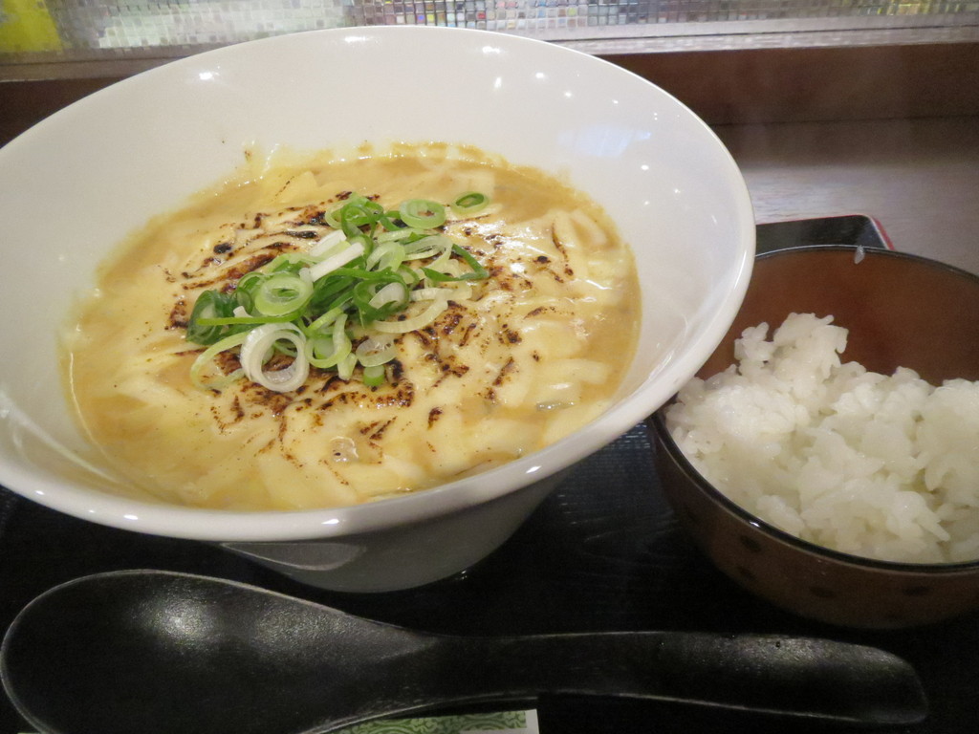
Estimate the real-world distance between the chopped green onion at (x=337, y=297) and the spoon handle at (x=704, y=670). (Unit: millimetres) Estimated: 140 mm.
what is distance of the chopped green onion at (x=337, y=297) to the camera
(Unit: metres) The camera is 0.270 m from the chopped green onion at (x=337, y=297).
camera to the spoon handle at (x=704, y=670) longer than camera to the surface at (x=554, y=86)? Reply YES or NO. NO.
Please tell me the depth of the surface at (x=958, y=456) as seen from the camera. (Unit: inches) The surface at (x=958, y=456) sits about 9.6 in away.
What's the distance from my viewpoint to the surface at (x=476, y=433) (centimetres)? It's roughly 24.6 cm from the lens.
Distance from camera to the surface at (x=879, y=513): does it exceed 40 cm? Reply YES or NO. NO.
